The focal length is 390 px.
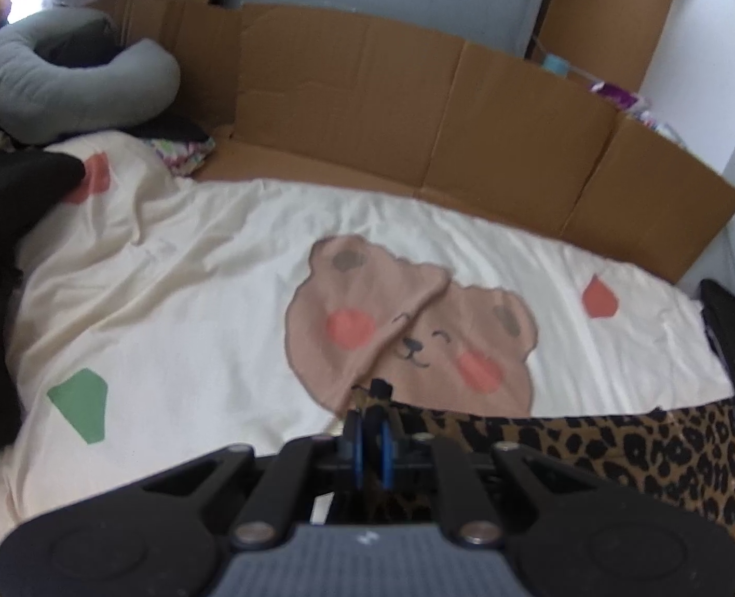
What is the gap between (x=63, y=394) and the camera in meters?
0.180

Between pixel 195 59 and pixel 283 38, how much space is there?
0.129 meters

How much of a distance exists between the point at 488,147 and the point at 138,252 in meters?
0.395

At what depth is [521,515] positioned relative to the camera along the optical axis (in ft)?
0.211

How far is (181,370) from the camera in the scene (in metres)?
0.217

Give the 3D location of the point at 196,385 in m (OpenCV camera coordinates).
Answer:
(-0.105, 0.052, 0.213)

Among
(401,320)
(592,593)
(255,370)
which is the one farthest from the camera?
(401,320)

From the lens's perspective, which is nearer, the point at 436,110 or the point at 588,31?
the point at 436,110

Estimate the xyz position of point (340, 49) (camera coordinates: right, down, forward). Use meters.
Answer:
(-0.032, -0.302, 0.390)

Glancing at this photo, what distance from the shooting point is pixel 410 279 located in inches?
12.51

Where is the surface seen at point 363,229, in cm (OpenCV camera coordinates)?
(-0.4, -6.4, 35.3)

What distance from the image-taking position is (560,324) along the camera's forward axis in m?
0.325

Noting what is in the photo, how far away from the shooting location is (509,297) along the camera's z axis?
333mm

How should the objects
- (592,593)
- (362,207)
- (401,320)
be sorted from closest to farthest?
(592,593)
(401,320)
(362,207)

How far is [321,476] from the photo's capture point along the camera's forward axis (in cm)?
8.9

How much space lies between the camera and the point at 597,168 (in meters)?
0.390

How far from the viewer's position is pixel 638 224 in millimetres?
418

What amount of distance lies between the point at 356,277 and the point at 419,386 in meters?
0.104

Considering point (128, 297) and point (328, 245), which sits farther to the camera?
point (328, 245)

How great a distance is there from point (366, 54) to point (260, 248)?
0.278 meters

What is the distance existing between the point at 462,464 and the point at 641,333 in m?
0.391

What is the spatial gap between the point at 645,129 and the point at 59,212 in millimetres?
598

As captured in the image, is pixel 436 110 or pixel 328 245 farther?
pixel 436 110
